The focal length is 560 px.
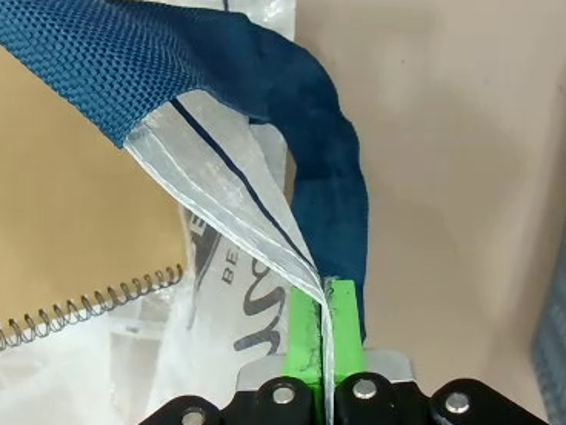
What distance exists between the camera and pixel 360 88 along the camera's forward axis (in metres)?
0.23

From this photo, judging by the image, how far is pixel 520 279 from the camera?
0.765 feet

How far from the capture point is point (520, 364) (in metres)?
0.24

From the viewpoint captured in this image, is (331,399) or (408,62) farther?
(408,62)

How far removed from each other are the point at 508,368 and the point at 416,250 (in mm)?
73

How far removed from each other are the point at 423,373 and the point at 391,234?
6.7cm

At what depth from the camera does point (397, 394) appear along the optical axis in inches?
4.13

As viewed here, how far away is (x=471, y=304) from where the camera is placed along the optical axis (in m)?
0.24

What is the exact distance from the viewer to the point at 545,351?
21.6 centimetres

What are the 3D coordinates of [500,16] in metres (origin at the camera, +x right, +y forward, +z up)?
(0.094, 0.217, 0.082)

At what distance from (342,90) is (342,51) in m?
0.02

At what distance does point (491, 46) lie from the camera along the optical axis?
22.0 cm

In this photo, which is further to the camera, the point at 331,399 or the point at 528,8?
the point at 528,8

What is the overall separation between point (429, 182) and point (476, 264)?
0.04 m

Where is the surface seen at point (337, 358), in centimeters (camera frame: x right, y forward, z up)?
(1.2, 11.5, -3.0)

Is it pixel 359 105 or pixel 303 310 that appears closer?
pixel 303 310

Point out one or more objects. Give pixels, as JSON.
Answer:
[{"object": "navy strap handle", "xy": [243, 93]}]

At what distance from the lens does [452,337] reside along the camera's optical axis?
243 mm
